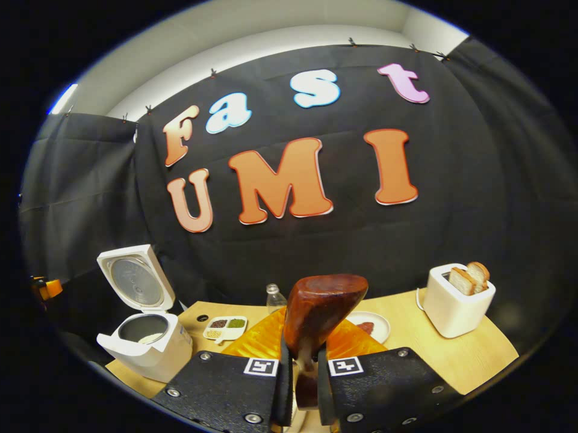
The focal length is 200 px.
**Does the point at (300,295) lie farther from the camera than the point at (178,101)? Answer yes or no.**
No.

**For the log: distance between the point at (300,295) and the point at (193,139)? Use cm. A rough figure will do. Just the number.**
96

**Work out how far the point at (247,136) is from the camera's viewpoint. Use cm. A rough figure will do. Just the number.**
69

